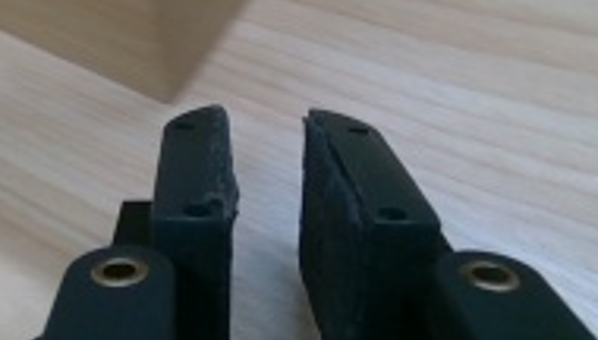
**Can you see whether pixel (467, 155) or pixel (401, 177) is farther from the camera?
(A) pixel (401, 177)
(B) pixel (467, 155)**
(B)

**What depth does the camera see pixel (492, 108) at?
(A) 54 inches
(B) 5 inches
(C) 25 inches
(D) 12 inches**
(B)

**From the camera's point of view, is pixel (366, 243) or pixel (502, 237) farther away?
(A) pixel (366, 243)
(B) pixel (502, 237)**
(B)

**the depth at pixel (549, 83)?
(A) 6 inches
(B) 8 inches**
(A)

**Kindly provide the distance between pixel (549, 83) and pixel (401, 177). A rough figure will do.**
3 inches

